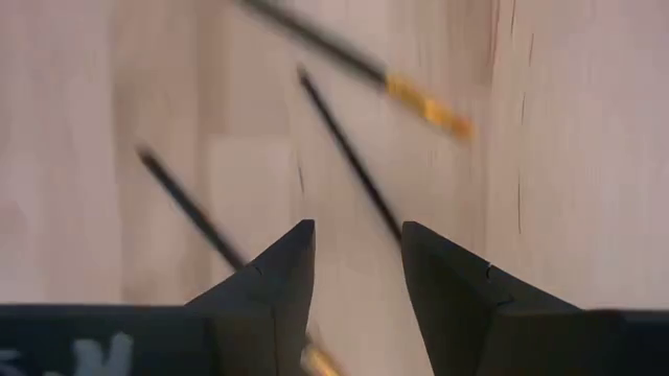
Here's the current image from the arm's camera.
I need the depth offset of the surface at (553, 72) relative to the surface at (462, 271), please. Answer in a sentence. The surface at (553, 72) is 3.0 inches farther back.
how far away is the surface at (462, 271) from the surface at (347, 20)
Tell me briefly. About 5.1 inches, straight-line.
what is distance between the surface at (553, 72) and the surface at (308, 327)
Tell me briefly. Straight line: 6.5 inches.
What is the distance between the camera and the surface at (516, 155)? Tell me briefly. Around 6.0 inches.
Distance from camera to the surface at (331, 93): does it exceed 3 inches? Yep
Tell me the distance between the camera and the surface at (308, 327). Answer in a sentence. I'd say 6.6 inches.
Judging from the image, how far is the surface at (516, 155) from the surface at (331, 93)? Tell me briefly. Around 3.5 inches, point to point.
